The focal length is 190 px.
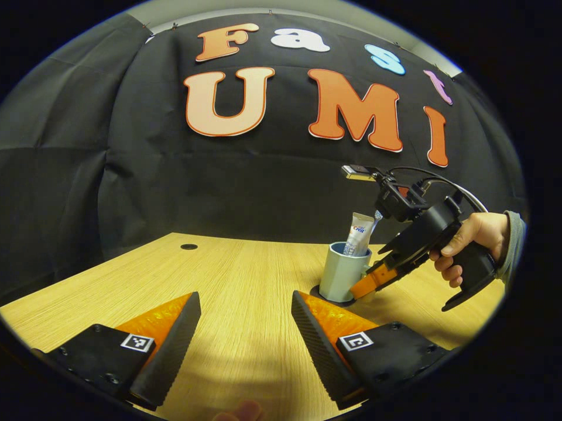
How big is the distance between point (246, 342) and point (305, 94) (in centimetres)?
72.0

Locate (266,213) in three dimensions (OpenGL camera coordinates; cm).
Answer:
(-4.6, -1.0, -60.2)

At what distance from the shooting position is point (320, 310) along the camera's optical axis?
0.11 meters

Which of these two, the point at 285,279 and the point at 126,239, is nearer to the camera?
the point at 285,279

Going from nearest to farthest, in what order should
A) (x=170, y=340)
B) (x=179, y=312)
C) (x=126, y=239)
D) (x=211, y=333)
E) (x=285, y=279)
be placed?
(x=170, y=340) < (x=179, y=312) < (x=211, y=333) < (x=285, y=279) < (x=126, y=239)

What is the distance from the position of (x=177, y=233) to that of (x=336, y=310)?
64.9 centimetres

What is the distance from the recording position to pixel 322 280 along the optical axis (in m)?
0.32

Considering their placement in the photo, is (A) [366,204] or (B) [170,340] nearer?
(B) [170,340]

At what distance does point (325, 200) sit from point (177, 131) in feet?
1.87

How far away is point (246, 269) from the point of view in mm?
398

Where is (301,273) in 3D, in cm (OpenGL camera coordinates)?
(5.1, -16.3, -40.5)

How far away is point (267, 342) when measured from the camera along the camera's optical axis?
17.8 cm

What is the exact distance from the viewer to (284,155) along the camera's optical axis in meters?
0.56

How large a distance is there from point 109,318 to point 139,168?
21.25 inches

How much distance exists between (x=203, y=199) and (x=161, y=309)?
20.78 inches

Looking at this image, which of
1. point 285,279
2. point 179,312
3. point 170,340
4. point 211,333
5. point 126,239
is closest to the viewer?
point 170,340

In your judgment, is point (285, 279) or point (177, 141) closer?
point (285, 279)

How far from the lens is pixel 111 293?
193mm

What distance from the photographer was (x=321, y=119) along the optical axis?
1.747 feet

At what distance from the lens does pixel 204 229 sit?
0.60m

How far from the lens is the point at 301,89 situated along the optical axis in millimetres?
506

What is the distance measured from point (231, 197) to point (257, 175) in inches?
4.55

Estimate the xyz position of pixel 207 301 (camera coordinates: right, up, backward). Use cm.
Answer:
(-11.3, -17.0, -25.4)
